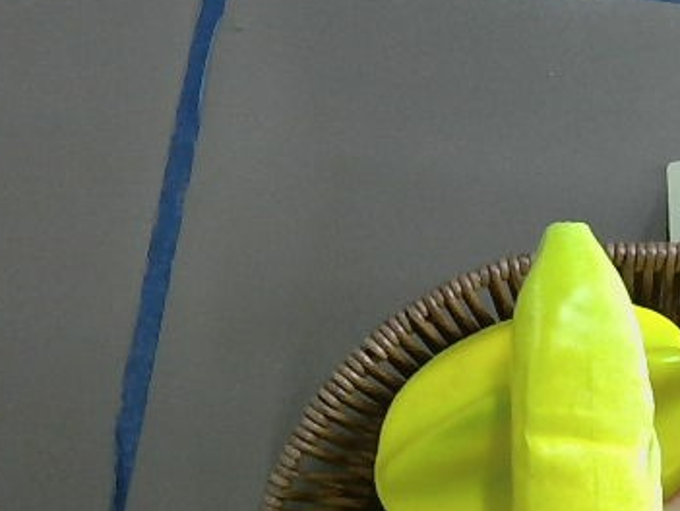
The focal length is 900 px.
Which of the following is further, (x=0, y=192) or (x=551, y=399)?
(x=0, y=192)

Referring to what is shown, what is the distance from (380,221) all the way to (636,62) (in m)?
0.110

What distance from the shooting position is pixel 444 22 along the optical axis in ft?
1.090

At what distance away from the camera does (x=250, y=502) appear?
1.063 ft

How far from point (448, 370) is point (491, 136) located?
0.101 meters

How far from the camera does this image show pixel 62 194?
347mm

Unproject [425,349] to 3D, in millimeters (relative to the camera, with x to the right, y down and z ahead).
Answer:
(27, 30, 285)

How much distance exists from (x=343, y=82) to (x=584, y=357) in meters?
0.164

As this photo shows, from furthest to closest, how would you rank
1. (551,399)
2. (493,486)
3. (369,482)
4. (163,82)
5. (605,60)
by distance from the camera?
(163,82) → (605,60) → (369,482) → (493,486) → (551,399)

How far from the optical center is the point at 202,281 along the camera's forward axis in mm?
336

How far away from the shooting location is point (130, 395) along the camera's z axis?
335mm

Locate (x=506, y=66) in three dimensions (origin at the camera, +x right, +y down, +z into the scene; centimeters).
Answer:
(6.1, -7.0, 32.7)

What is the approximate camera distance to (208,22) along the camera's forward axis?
0.346 metres

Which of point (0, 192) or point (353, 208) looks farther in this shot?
point (0, 192)

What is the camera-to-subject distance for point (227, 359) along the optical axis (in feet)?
1.086

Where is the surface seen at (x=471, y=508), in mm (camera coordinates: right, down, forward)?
(37, 71, 247)

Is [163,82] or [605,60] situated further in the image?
[163,82]

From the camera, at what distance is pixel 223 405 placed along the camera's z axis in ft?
1.081

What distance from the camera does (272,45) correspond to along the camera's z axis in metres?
0.341

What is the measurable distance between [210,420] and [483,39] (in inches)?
6.76

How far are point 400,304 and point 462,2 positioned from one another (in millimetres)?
115

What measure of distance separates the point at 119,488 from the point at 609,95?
228mm

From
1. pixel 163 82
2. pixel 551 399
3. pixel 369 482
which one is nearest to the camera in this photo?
pixel 551 399
